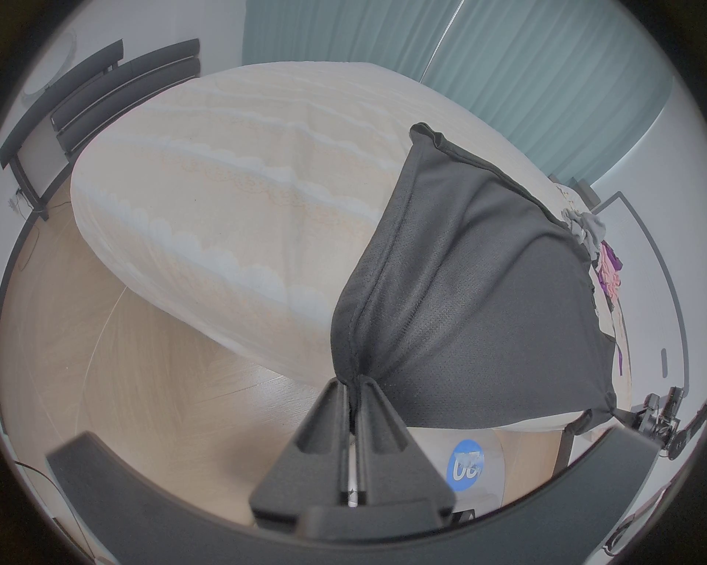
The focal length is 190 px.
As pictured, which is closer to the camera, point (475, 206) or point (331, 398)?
point (331, 398)

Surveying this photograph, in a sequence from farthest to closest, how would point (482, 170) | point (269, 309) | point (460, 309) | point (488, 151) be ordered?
point (488, 151) → point (482, 170) → point (460, 309) → point (269, 309)

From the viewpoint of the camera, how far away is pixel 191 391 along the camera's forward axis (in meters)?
0.350

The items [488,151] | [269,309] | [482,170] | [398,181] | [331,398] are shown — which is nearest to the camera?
[331,398]

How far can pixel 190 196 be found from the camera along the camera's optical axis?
0.100 metres

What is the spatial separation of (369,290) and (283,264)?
5.1 cm

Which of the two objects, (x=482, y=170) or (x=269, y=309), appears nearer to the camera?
(x=269, y=309)

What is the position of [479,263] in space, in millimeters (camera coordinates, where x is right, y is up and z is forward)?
(110, 16, 147)

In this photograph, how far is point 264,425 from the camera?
1.248ft

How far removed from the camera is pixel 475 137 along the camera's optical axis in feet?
1.281

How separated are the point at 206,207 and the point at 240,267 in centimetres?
5.2

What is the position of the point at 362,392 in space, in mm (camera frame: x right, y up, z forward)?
(4, -47, 75)

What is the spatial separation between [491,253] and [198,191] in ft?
0.805

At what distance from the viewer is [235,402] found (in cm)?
38.0

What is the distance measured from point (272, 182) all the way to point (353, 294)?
0.098 m

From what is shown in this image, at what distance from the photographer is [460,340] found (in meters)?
0.129

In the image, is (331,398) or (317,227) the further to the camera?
(317,227)

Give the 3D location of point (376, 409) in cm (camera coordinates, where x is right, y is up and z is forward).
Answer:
(0.9, -4.9, 6.5)

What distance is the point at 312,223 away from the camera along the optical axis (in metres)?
0.118

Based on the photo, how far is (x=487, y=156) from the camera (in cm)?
32.6

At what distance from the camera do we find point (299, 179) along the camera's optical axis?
0.425ft

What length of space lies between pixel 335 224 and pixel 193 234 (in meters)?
0.092

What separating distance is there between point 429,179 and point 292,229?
0.145 m
